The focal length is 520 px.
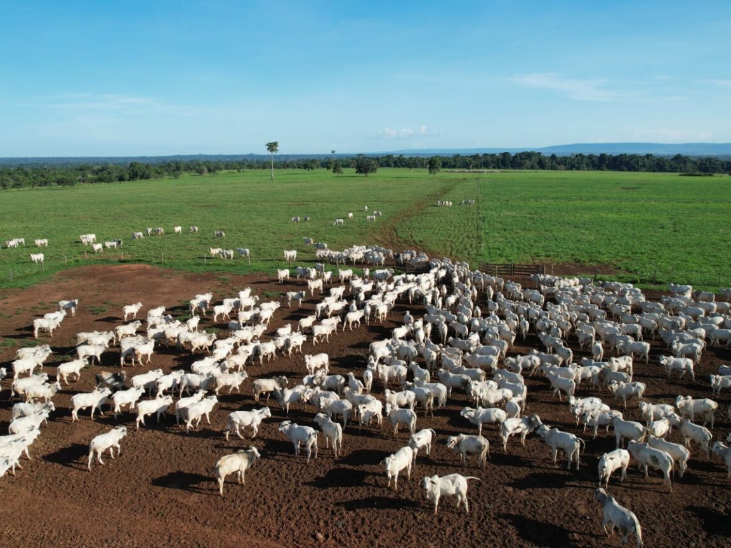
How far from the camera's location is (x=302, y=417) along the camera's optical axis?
57.9 ft

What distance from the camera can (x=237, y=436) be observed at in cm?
1605

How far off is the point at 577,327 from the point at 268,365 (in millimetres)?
14380

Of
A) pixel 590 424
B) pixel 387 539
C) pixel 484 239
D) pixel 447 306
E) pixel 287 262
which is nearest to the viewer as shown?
pixel 387 539

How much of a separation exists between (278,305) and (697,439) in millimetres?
21392

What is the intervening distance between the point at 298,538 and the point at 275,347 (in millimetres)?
11656

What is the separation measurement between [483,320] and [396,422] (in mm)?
10490

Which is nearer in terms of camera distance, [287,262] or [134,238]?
[287,262]

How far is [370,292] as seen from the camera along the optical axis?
1328 inches

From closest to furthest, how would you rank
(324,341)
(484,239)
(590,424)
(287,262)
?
(590,424) → (324,341) → (287,262) → (484,239)

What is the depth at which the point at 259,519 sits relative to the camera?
40.5 ft

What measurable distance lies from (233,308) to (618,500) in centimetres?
2250

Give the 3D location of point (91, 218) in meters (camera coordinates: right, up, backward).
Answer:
(-41.55, 8.40, -76.46)

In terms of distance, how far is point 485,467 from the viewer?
14.7 m

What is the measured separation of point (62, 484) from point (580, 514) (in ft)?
43.3

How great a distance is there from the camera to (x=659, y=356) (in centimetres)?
2297

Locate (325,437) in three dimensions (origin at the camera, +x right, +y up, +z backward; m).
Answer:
(-1.28, -5.13, -16.29)

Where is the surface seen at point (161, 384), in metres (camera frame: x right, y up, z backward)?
(-7.31, -3.97, -18.21)

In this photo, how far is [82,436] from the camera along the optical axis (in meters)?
15.9

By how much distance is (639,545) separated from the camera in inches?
453

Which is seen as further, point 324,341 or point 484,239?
point 484,239

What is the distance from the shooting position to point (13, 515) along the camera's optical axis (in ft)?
39.7

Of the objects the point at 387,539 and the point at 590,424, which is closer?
the point at 387,539
